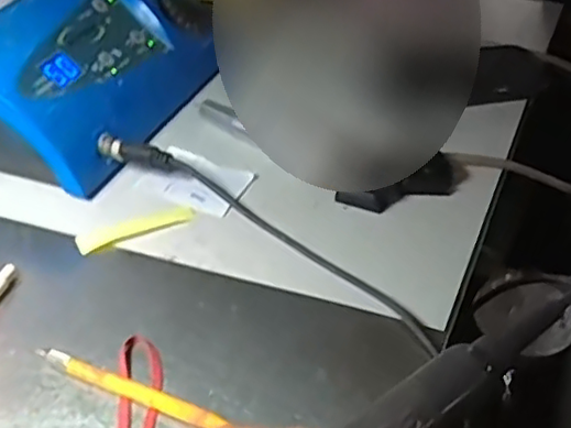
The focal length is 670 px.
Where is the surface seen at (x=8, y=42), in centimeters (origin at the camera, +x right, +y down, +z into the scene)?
(-18.0, -11.0, 50.6)

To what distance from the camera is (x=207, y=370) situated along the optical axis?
36.7 centimetres

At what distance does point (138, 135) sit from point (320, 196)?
0.141 metres

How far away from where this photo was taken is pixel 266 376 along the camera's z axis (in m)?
0.359

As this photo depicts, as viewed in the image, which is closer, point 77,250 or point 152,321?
point 152,321

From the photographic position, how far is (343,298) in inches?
15.96

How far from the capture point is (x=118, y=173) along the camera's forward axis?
0.510 m

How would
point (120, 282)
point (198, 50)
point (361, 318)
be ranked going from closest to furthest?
point (361, 318) < point (120, 282) < point (198, 50)

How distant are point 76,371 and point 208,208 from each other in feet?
0.505

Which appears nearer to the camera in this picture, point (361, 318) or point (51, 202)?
point (361, 318)

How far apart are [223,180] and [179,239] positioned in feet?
0.221

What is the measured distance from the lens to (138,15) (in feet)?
1.881

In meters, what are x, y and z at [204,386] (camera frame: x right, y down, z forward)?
(-0.042, 0.093, 0.358)

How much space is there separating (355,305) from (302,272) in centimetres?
4.5

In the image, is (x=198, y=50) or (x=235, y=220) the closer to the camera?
(x=235, y=220)

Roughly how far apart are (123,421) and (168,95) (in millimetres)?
292

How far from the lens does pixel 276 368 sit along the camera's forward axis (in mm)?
363

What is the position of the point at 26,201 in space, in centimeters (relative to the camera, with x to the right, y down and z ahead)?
(-17.4, -0.4, 50.2)

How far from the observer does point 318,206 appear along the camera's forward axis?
485 millimetres

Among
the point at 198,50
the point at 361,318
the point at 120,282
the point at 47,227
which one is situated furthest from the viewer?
the point at 198,50

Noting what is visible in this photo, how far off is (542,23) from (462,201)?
1.157 feet

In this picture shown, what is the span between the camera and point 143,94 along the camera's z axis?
1.777 ft

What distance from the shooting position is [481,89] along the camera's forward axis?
24.03 inches
